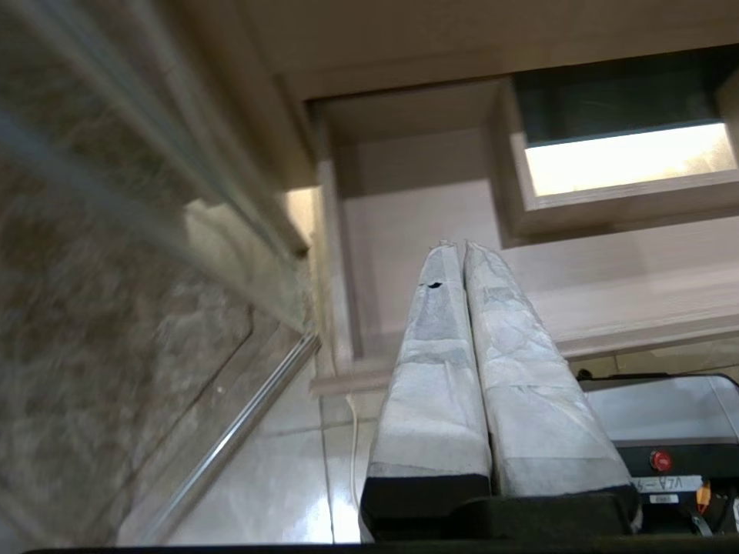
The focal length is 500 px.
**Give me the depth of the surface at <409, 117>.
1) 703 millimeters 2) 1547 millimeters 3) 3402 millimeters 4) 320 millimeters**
1

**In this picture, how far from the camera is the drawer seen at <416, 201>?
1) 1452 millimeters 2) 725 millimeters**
2

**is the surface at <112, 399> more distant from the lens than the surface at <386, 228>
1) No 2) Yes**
2

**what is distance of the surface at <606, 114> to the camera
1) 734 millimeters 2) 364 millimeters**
1

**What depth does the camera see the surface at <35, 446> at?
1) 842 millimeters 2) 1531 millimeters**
1

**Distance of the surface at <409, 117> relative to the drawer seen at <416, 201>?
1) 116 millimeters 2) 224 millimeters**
1

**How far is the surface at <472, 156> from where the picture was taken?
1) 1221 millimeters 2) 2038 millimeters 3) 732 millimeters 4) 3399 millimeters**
3

